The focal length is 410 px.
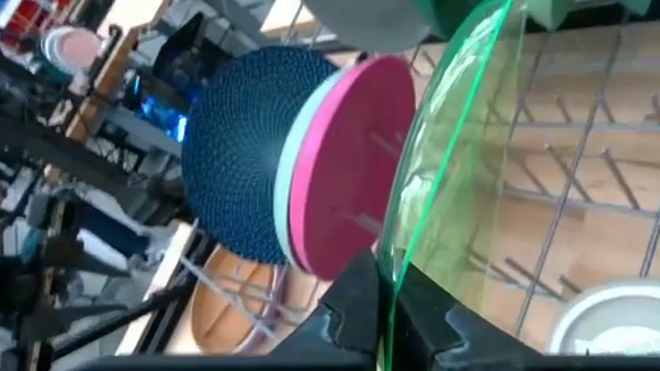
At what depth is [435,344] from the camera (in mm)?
61

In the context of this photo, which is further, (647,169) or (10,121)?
(10,121)

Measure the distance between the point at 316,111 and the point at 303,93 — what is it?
0.126 metres

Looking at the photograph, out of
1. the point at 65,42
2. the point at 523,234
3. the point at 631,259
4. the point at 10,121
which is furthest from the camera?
the point at 65,42

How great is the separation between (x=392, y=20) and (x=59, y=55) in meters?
2.170

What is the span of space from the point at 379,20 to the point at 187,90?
259.3 centimetres

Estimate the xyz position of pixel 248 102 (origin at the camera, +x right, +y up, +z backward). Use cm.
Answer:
(-7.4, 7.6, -38.3)

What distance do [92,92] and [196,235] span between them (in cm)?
150.8

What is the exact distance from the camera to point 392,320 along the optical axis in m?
0.084

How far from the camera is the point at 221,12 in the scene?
232.2 cm

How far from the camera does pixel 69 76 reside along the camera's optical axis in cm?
217.7

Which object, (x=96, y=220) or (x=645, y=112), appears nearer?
(x=645, y=112)

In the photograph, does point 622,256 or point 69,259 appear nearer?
point 622,256

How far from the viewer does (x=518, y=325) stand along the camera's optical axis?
340mm

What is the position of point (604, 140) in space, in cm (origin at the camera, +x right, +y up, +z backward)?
(24.2, 4.0, -35.7)

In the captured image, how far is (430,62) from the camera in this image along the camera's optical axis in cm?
55.0

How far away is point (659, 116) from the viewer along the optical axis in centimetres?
33.3

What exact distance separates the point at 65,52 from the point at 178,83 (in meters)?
0.737

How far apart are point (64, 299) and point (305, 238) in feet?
0.963

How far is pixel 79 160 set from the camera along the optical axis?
2.064 ft

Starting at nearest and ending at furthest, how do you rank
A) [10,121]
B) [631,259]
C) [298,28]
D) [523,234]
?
[631,259], [523,234], [10,121], [298,28]

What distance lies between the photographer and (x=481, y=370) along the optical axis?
4.6cm

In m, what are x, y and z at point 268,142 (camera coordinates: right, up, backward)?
(-0.058, 0.040, -0.398)
